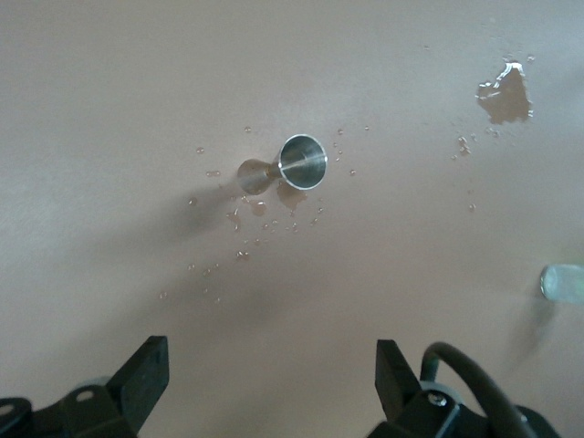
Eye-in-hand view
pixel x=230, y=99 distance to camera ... 0.398 metres.
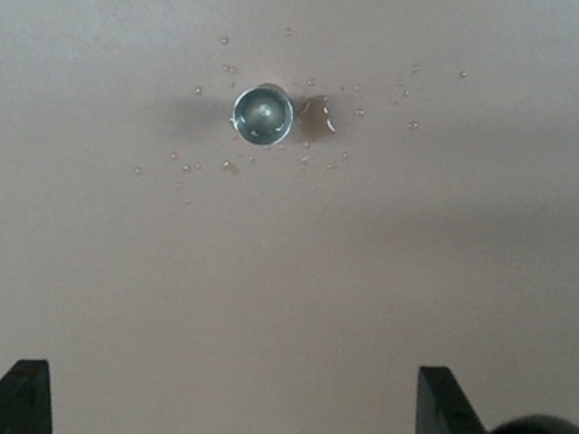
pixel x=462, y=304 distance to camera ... 0.663 metres.
